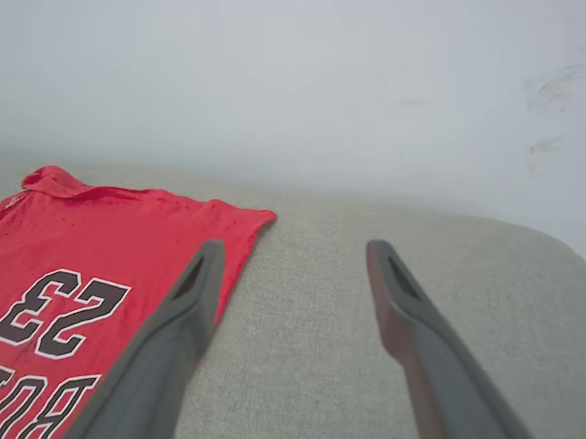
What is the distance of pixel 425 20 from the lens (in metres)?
0.49

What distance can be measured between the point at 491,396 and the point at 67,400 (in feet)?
1.01

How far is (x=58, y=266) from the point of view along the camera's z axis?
0.36 metres

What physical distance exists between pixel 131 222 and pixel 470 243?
39.6 cm

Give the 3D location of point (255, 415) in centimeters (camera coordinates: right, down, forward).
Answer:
(-2.8, 14.5, 26.1)

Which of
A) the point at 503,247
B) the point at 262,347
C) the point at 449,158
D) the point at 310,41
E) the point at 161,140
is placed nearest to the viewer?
the point at 262,347

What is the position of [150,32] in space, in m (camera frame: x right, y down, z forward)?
(-0.226, -0.298, 0.573)

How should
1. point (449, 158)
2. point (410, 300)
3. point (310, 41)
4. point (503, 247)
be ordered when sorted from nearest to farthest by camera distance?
1. point (410, 300)
2. point (503, 247)
3. point (310, 41)
4. point (449, 158)

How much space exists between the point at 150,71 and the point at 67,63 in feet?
0.54

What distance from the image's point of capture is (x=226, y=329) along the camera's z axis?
31.5 centimetres

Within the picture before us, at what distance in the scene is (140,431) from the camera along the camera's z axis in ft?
0.19

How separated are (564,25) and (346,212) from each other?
1.209 ft

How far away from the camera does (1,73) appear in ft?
2.24

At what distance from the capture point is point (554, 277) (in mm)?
385

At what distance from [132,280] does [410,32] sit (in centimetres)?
47.4

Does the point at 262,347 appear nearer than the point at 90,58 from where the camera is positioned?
Yes

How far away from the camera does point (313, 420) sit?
10.25 inches

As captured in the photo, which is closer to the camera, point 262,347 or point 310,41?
point 262,347

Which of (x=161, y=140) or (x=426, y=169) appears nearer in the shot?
(x=426, y=169)

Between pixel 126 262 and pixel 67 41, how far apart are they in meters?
0.47

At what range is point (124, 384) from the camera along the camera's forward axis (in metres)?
0.06

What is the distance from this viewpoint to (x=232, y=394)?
273 mm

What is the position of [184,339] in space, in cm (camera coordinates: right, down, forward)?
(-2.4, 2.6, 7.9)
